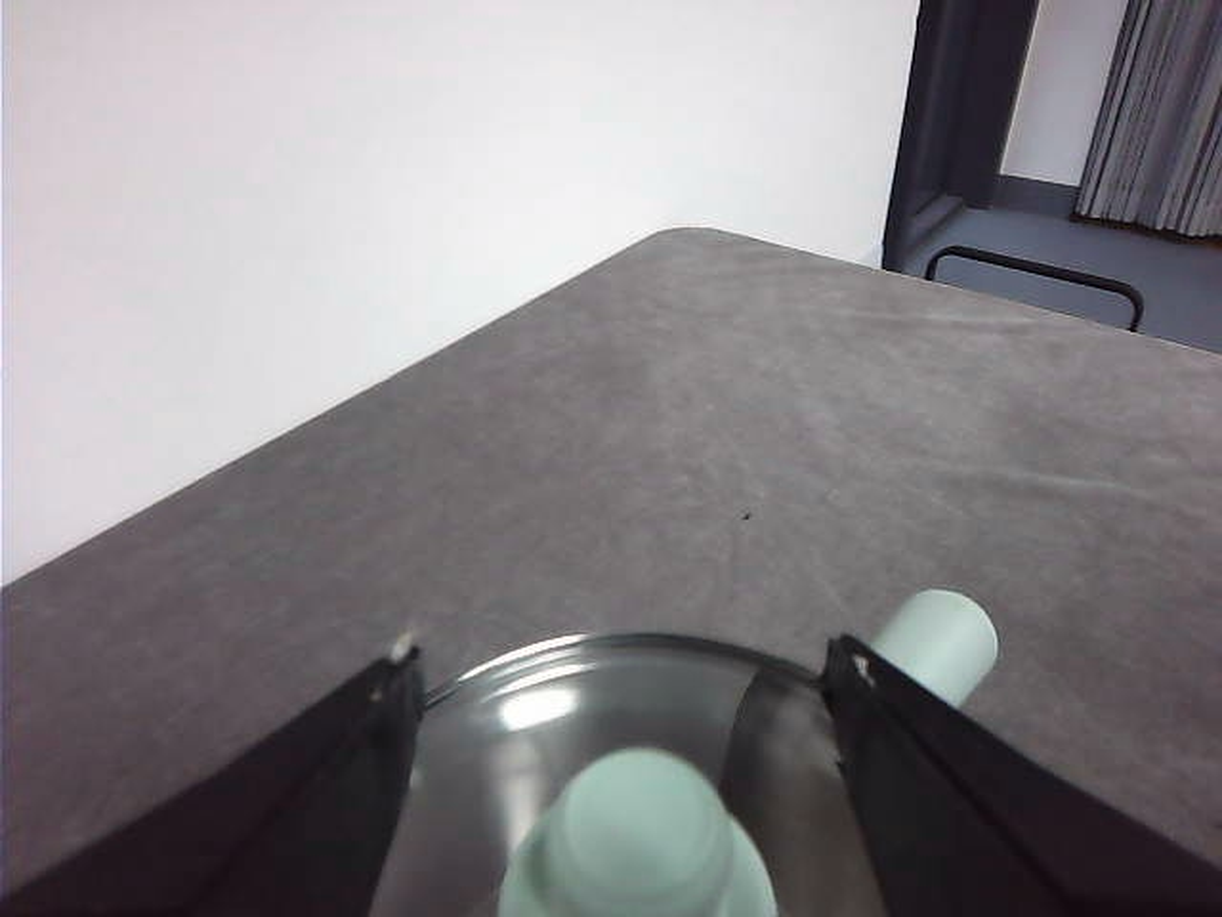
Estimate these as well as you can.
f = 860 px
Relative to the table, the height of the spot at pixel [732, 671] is 5.6 inches.
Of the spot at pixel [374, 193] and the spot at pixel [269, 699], the spot at pixel [269, 699] is lower.
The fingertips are 8.8 inches off the table.
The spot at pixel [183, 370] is 2.6 inches above the table.
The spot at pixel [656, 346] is 0.0 inches above the table.
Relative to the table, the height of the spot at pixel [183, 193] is 6.3 inches.
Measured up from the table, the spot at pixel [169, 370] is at 2.8 inches.
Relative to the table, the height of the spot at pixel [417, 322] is 1.1 inches.
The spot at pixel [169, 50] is 9.0 inches above the table.
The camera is 12.6 inches above the table.
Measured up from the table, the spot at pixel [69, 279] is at 5.4 inches.
